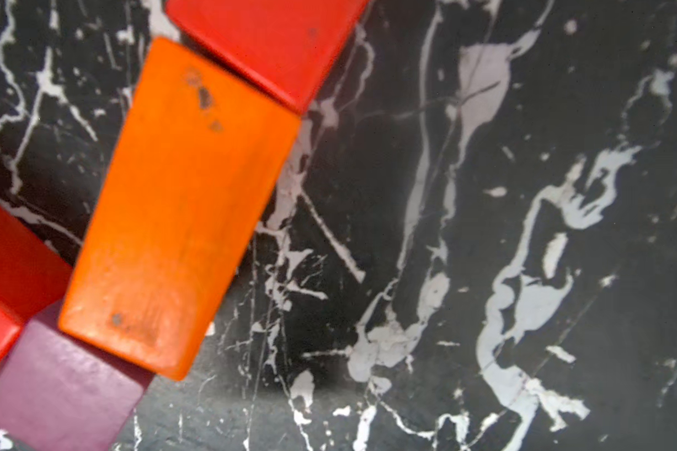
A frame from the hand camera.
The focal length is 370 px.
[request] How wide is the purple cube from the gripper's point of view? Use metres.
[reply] 0.029 metres or so.
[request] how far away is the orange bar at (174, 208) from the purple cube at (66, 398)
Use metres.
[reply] Approximately 0.049 metres.
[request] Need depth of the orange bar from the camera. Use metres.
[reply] Estimated at 0.073 metres.
